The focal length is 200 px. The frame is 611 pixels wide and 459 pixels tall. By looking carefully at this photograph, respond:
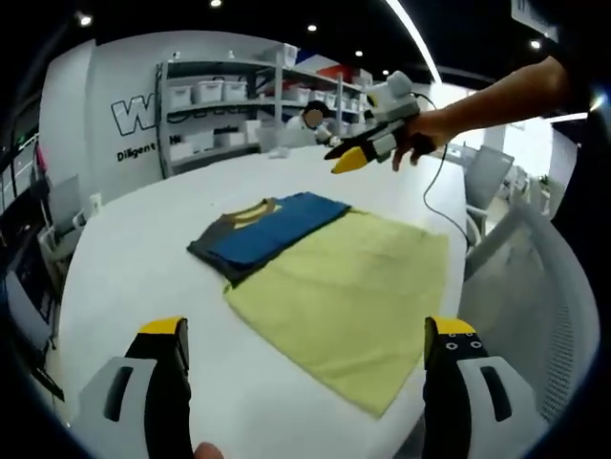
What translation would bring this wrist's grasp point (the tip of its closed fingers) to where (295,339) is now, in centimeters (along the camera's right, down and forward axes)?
(-1.3, 7.0, 7.2)

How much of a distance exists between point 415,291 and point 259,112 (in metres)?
3.290

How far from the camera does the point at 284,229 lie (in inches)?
15.26

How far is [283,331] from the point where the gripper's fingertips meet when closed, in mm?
107

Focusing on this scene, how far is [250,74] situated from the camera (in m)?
2.302

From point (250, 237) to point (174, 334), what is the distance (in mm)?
290

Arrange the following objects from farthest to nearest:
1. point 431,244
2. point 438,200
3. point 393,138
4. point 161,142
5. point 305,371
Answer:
point 161,142
point 438,200
point 431,244
point 393,138
point 305,371

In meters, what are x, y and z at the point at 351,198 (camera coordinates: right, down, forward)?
(0.118, -0.084, 0.552)

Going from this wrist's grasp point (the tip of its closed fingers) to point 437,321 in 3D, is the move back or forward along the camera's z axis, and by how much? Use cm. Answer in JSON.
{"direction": "back", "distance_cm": 3.4}

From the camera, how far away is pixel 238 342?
189 mm

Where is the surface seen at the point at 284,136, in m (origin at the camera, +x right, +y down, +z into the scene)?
(-0.199, -0.726, 1.472)

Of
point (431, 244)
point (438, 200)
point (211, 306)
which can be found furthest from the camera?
point (438, 200)

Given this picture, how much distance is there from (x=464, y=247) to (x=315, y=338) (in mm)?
369

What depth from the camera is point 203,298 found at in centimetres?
23.9

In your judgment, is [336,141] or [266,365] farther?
[336,141]

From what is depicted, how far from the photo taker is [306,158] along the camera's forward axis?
1.076 meters

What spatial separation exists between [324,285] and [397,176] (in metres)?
0.716

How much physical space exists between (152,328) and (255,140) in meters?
2.678

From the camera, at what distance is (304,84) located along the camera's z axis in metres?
3.138

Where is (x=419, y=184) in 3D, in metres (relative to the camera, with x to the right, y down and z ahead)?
(0.447, -0.181, 0.724)

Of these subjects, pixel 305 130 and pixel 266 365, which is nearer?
pixel 266 365

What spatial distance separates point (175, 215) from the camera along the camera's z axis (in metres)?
0.462

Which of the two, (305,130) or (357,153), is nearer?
(357,153)

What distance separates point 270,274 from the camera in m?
0.287

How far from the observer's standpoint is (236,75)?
2.202 m

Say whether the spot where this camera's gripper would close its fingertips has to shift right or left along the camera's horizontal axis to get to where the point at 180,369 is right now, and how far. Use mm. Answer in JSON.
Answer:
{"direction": "left", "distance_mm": 50}

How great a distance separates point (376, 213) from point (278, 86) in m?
2.574
